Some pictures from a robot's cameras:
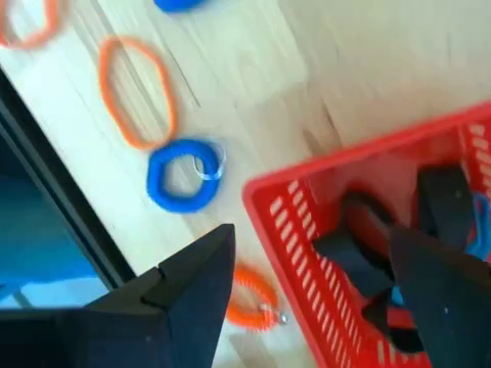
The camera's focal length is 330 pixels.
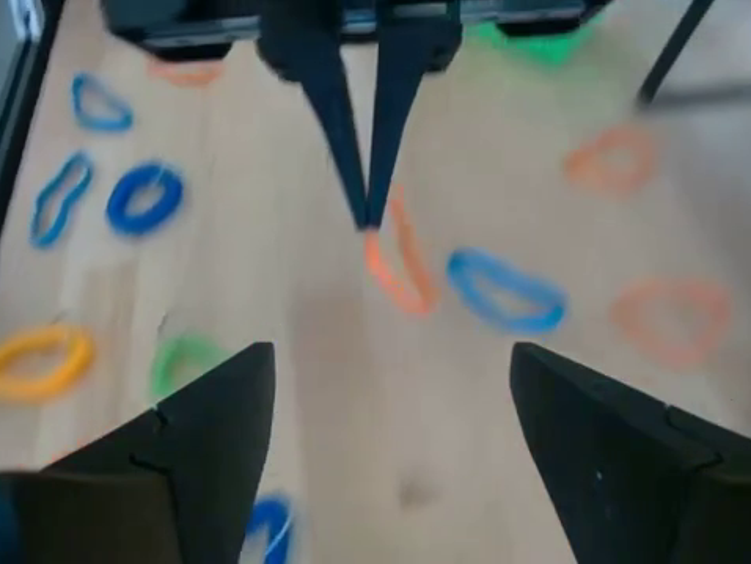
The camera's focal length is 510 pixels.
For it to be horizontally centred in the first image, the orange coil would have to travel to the right.
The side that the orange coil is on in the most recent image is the right.
